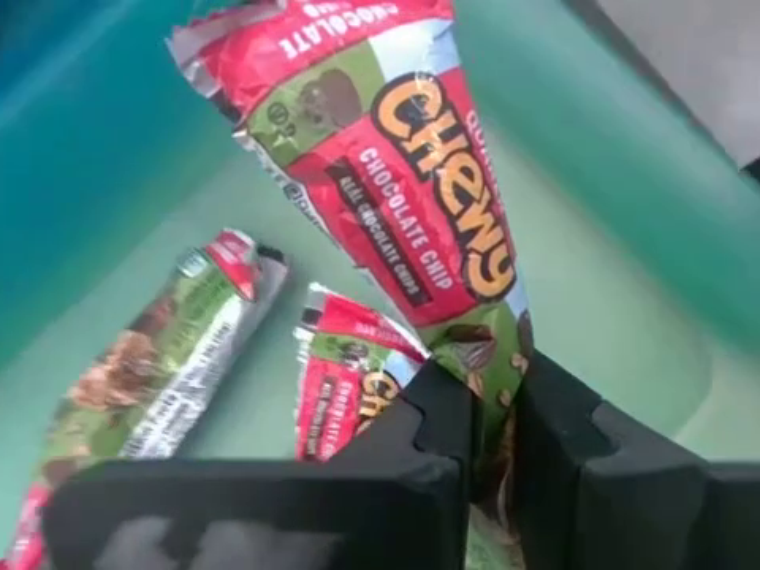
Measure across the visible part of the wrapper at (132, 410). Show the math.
Real size ≈ 3.5 cm
Endpoints: (85, 372), (176, 446)
Apparent size = √((176 - 85)² + (446 - 372)²) = 117 px
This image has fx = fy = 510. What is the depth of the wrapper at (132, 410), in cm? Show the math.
Distance from the camera = focal length · real size / apparent size = 510 · 3.5 / 117 = 15.3 cm
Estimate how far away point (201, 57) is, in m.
0.064
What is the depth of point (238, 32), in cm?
6.3
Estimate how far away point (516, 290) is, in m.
0.082
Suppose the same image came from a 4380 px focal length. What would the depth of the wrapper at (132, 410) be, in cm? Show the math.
Distance from the camera = focal length · real size / apparent size = 4380 · 3.5 / 117 = 131.0 cm
